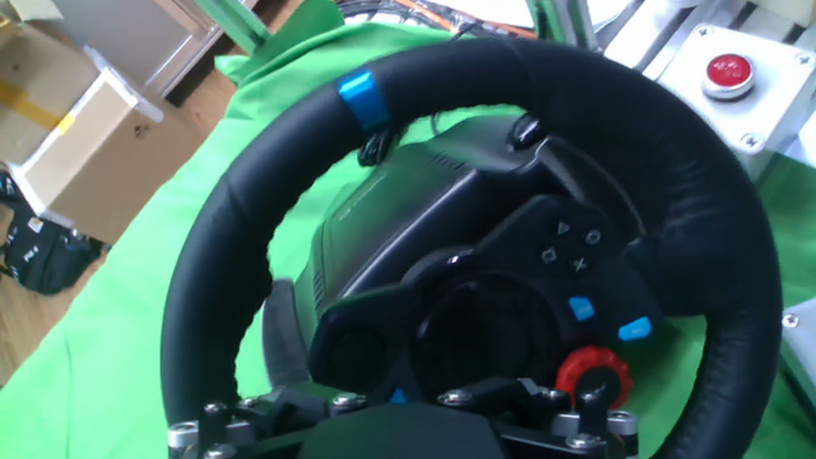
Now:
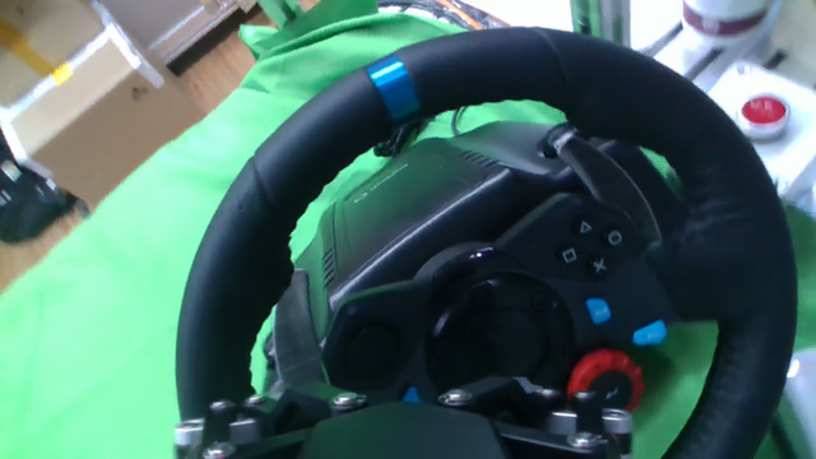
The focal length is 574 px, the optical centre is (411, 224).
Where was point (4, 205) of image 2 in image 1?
[32, 258]
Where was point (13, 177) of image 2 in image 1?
[37, 230]
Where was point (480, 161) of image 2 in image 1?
[449, 164]
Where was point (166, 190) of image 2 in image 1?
[168, 229]
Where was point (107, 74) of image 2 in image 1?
[108, 117]
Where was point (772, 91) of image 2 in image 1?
[735, 51]
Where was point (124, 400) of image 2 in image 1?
[156, 439]
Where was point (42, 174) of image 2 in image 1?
[64, 224]
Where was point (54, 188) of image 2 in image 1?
[76, 235]
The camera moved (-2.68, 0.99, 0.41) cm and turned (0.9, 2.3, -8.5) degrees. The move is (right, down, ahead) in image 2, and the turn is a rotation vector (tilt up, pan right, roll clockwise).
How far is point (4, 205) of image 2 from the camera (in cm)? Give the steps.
Match in image 1: (32, 258)
Lens distortion: small
Corrected for the turn = (32, 258) rotated by (-0.9, -2.3, 8.5) degrees = (-4, 208)
Shift in x = -4 - 4 = -8 px, too small to triangulate
Estimated depth ≈ 183.4 cm
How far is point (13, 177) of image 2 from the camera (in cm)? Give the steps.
Match in image 1: (37, 230)
Lens distortion: small
Corrected for the turn = (37, 230) rotated by (-0.9, -2.3, 8.5) degrees = (6, 181)
Shift in x = 6 - 13 = -7 px, too small to triangulate
Estimated depth ≈ 182.1 cm
